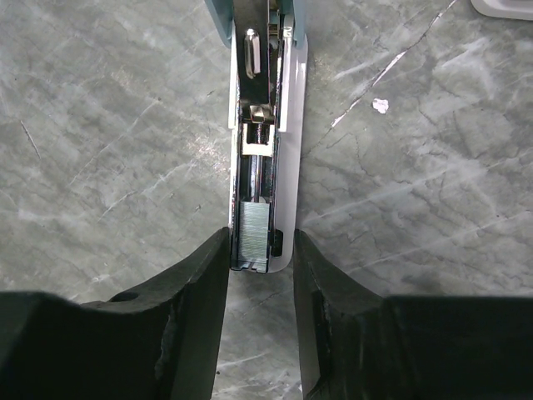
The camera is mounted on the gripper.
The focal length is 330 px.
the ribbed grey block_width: 1.2 centimeters
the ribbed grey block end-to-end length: 2.5 centimeters
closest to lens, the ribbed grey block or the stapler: the stapler
